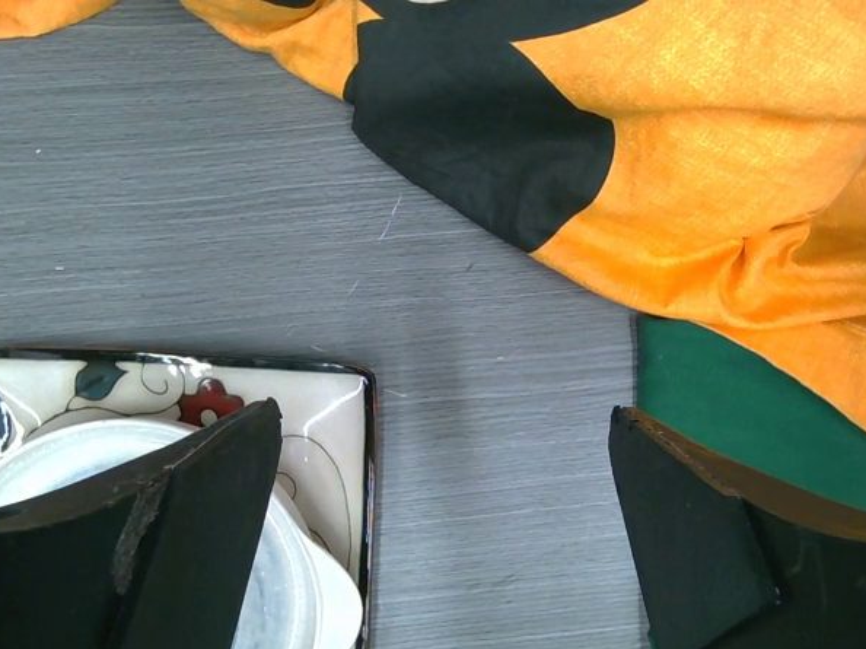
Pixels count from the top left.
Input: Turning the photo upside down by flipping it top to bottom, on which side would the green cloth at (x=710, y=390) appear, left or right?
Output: right
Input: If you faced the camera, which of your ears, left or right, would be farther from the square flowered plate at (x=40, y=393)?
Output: left
